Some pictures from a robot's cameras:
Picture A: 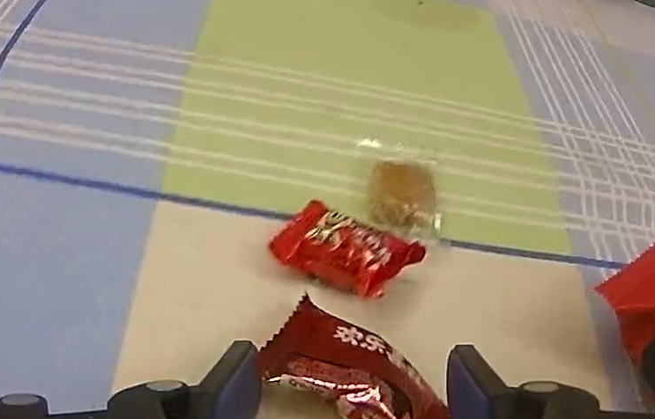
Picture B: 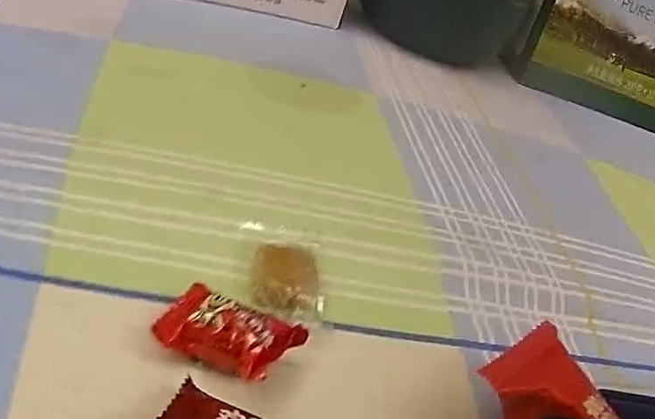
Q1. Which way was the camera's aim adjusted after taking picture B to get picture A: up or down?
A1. down

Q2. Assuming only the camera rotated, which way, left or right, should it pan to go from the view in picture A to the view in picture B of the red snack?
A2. right

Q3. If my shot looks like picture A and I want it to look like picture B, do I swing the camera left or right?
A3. right

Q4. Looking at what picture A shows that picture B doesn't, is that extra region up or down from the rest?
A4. down

